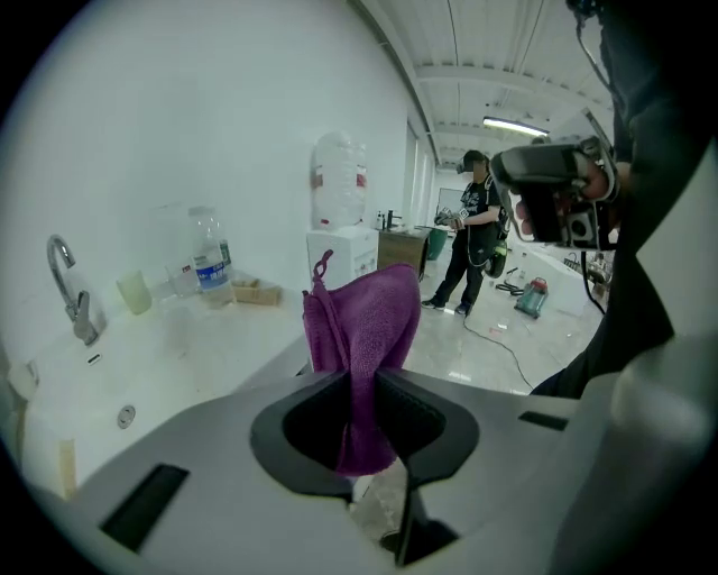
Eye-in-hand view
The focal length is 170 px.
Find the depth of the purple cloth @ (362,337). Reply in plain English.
The distance between the camera and the purple cloth @ (362,337) comes out to 0.3 feet.
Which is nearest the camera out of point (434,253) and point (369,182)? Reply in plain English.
For point (434,253) versus point (369,182), closer to the camera is point (369,182).
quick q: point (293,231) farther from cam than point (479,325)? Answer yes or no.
No
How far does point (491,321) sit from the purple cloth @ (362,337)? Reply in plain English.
The purple cloth @ (362,337) and point (491,321) are 6.5 feet apart.
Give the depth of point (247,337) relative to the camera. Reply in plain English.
Point (247,337) lies at roughly 0.9 feet from the camera.
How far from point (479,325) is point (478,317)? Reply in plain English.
Point (479,325) lies at a distance from point (478,317) of about 0.5 feet.
